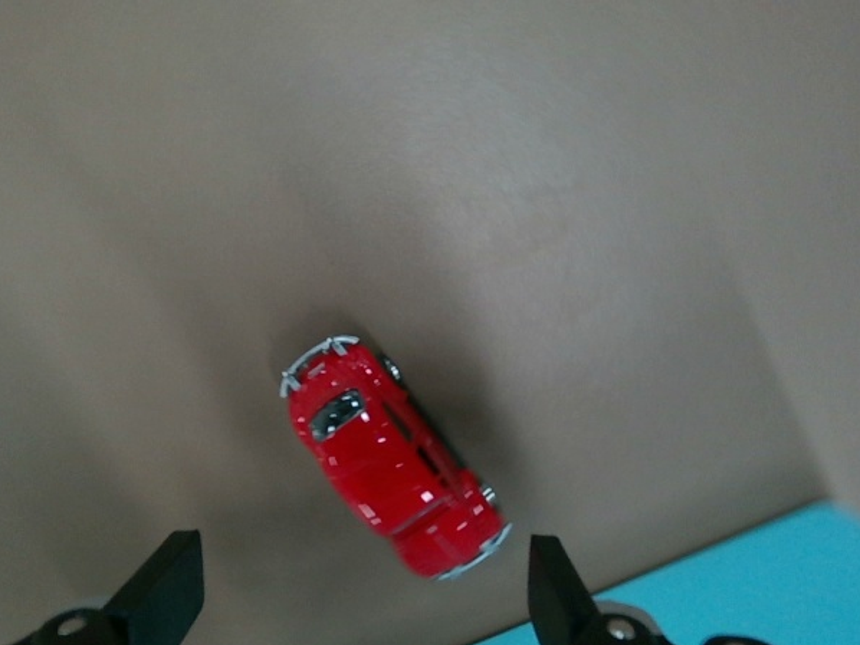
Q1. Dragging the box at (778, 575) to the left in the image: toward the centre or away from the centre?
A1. toward the centre

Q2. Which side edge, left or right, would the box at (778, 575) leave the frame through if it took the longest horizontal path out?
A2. left

